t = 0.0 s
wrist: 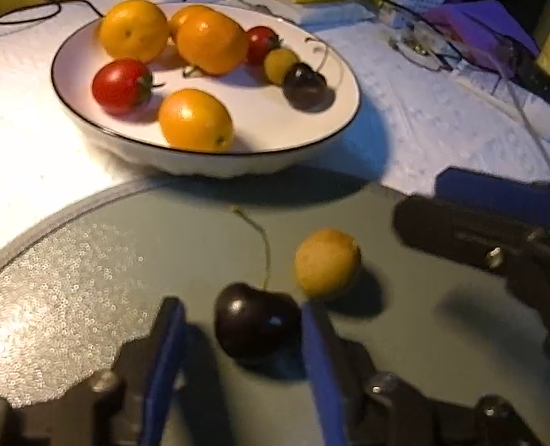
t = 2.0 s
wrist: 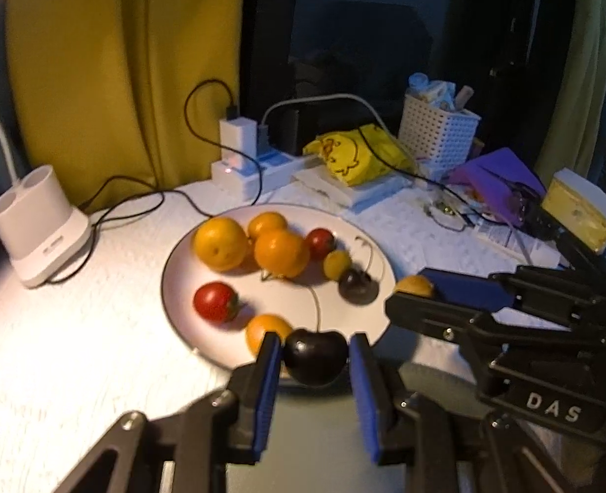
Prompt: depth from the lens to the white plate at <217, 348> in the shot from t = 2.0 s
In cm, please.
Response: ~18.4 centimeters

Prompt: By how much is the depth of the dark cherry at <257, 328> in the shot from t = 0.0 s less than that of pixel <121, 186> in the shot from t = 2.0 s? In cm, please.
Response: 21.4 centimeters

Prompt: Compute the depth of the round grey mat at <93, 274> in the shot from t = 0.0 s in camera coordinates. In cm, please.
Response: ~13.2 centimeters

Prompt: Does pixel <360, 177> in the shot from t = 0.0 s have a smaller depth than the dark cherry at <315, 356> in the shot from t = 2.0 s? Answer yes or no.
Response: no

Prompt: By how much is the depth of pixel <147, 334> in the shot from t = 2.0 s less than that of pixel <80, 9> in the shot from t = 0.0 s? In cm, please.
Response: 8.6 centimeters

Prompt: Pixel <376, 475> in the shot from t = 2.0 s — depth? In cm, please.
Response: ~13.4 centimeters

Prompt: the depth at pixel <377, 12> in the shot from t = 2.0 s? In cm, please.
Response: ~44.0 centimeters

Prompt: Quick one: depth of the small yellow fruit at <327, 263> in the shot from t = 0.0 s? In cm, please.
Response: ~13.4 centimeters

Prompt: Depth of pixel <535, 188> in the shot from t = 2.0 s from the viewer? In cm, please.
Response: ~39.0 centimeters

